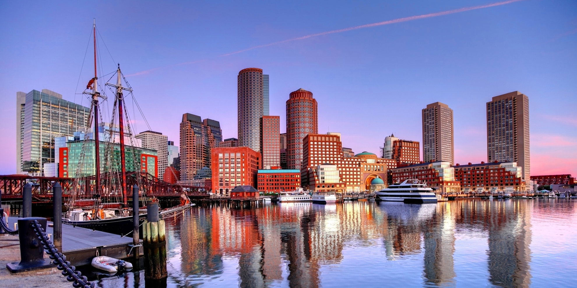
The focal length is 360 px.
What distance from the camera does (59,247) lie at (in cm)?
2778

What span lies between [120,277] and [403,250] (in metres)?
29.9

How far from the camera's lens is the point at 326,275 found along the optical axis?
30.9 meters

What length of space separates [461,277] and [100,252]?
104 ft

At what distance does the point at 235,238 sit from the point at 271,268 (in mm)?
19425

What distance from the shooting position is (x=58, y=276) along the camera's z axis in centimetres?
1514

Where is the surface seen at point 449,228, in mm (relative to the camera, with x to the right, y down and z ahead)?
(27321, 14441, 60594)

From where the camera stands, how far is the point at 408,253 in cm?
3966

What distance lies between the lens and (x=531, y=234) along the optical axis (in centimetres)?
5303

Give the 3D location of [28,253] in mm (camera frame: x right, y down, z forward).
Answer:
(-11433, 4834, 15703)

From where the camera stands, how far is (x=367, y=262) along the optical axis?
35.8 m

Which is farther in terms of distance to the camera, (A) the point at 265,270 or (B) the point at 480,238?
(B) the point at 480,238

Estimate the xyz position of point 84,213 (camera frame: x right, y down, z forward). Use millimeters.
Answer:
(-29232, 9939, 51188)

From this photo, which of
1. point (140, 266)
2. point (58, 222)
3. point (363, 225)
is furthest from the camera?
point (363, 225)

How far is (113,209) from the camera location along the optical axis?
56.3 m

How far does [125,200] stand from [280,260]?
122 ft

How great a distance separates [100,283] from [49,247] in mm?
13867

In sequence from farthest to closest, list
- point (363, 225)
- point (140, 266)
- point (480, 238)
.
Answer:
point (363, 225), point (480, 238), point (140, 266)

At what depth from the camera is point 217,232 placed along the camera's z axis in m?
58.5

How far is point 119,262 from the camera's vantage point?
30.7 m

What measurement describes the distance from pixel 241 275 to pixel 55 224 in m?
15.1

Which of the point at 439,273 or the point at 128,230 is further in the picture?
the point at 128,230

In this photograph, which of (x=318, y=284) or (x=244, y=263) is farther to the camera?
(x=244, y=263)
